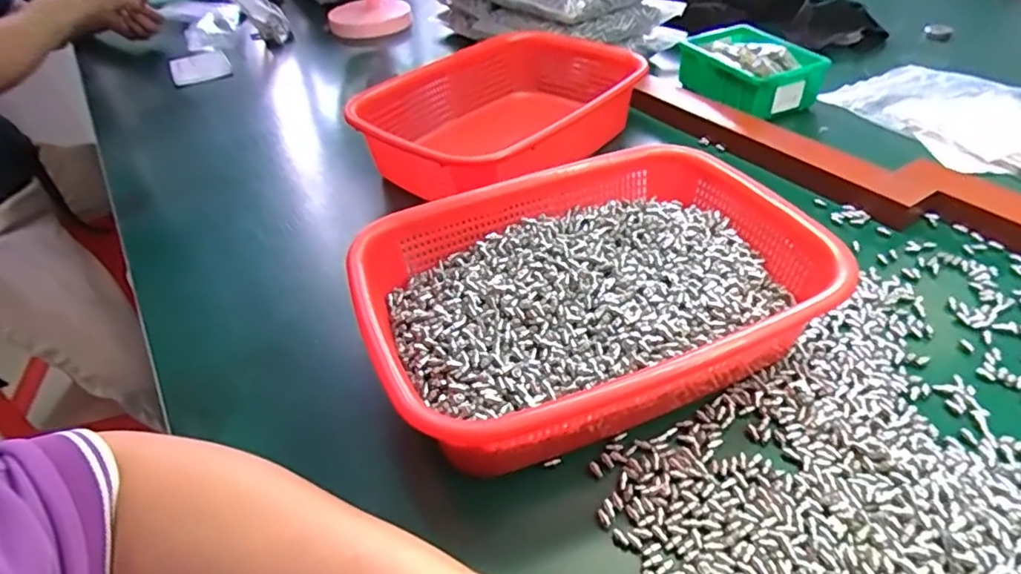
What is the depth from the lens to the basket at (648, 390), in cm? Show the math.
Opposite edges: (385, 394), (845, 243)
Real size across the view: about 32.4 cm
Size in the image = sqrt((845 - 385)^2 + (394 - 243)^2) = 484 px
Focal length: about 580 px
Depth = focal length * real size / size in the image = 580 * 32.4 / 484 = 38.8 cm
